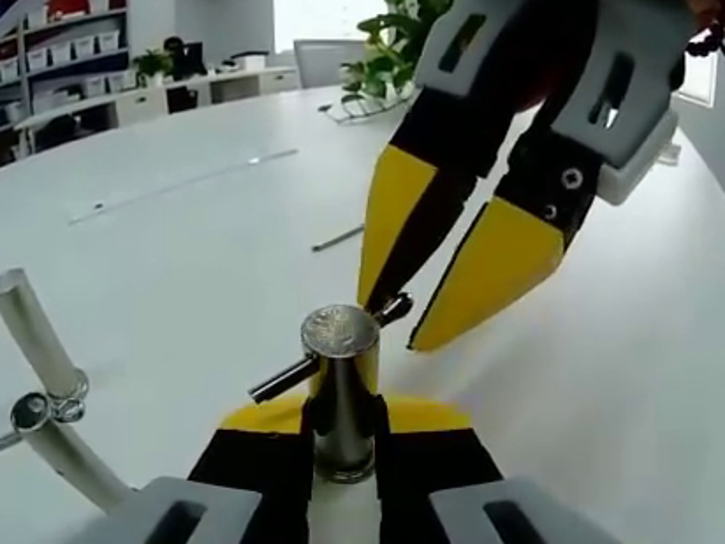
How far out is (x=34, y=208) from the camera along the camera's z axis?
320 mm

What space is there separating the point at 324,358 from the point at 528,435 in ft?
0.33

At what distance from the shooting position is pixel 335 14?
120.45 inches

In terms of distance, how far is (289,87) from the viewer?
303.4cm

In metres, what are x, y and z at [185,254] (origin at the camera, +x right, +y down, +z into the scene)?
(-0.125, -0.011, 0.244)

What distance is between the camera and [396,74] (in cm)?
61.9

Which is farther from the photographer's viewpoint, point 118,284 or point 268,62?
point 268,62

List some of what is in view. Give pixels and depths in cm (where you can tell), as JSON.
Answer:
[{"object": "side pin", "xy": [41, 340], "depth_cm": 11.1}, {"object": "thin cotter pin", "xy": [280, 377]}]

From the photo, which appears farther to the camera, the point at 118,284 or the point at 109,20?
the point at 109,20

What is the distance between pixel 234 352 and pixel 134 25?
18.629 ft

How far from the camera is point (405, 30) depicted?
57.8 cm

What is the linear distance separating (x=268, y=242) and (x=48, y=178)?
470 mm

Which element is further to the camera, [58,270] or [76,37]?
[76,37]

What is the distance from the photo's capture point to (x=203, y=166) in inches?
16.29

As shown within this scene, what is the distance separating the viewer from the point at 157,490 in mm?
57

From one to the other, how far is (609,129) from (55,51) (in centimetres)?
550.3

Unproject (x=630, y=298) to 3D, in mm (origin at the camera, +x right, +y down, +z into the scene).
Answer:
(179, 23, 201)

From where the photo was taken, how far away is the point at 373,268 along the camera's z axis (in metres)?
0.11
